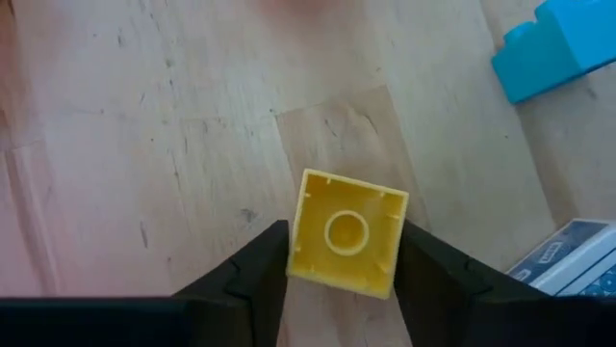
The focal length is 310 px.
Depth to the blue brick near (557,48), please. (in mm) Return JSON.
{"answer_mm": 87}

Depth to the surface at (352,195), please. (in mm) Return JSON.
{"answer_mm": 95}

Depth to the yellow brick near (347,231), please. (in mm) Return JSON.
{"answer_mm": 94}

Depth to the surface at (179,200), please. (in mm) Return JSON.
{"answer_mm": 114}

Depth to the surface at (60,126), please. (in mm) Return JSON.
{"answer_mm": 117}

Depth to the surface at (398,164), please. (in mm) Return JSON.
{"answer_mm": 114}

